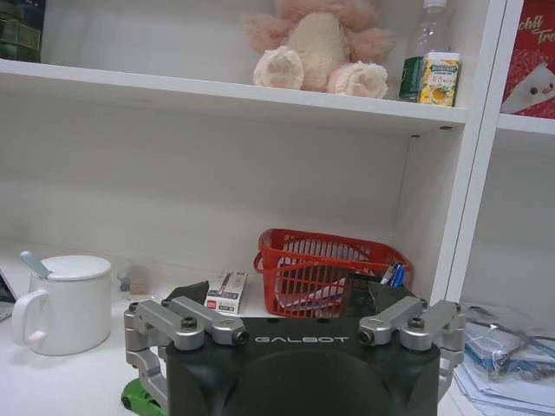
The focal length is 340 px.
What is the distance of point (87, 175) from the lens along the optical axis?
72.5 centimetres

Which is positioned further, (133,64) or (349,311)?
(133,64)

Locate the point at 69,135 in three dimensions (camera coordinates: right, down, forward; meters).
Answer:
(-0.436, -0.160, 0.717)

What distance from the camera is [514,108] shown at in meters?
0.560

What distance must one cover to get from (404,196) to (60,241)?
735mm

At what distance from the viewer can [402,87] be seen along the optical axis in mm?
519

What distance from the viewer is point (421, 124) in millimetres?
468

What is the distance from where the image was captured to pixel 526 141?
494 millimetres

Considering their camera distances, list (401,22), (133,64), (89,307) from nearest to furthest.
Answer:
(89,307)
(401,22)
(133,64)

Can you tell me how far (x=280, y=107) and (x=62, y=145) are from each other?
0.527m

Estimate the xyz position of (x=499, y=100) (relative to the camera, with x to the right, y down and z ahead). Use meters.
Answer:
(0.272, -0.134, 0.412)

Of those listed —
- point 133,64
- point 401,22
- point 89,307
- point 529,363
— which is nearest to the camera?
point 89,307

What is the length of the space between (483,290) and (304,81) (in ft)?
1.800

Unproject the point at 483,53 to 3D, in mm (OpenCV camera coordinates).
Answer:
(251, -190, 407)

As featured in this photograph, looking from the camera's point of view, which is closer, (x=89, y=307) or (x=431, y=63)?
(x=89, y=307)

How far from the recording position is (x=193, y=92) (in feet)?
1.453

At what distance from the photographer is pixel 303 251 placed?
688mm

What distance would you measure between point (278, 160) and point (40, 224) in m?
0.551

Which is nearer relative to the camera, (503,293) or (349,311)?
(349,311)

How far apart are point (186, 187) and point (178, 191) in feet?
0.069

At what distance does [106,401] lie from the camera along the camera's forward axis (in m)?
0.328

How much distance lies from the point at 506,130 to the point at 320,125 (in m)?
0.282

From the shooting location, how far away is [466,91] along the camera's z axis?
428 mm
